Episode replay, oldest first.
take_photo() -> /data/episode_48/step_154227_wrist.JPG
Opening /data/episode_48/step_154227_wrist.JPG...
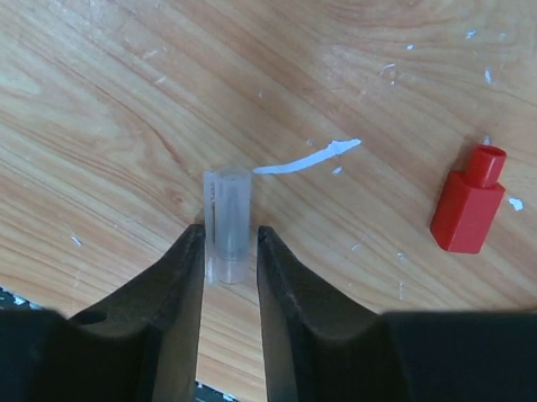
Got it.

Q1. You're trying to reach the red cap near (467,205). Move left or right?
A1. Right.

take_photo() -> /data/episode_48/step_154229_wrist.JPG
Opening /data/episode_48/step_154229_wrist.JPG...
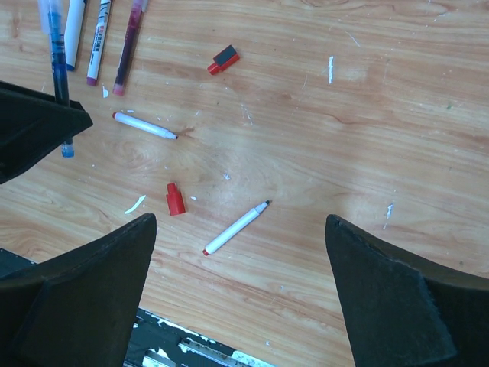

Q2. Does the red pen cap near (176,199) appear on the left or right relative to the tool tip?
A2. Left.

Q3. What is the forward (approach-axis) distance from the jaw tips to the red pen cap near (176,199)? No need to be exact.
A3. 105 mm.

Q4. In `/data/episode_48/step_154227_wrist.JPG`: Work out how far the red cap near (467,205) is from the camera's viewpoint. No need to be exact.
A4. 131 mm.

